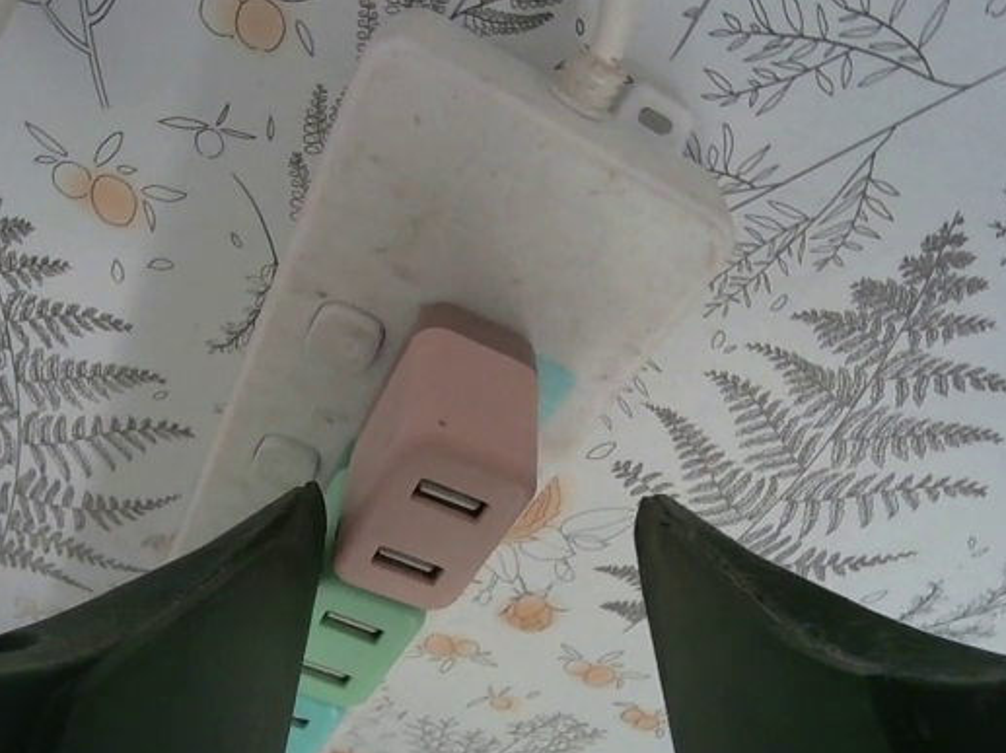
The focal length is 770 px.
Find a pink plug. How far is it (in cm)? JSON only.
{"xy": [446, 456], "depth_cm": 12.4}
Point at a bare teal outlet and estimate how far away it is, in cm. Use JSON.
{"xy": [316, 718], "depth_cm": 17.6}
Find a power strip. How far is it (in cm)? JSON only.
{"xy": [471, 193], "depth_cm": 14.2}
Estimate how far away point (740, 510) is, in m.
0.229
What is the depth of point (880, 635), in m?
0.079
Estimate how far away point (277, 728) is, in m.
0.119
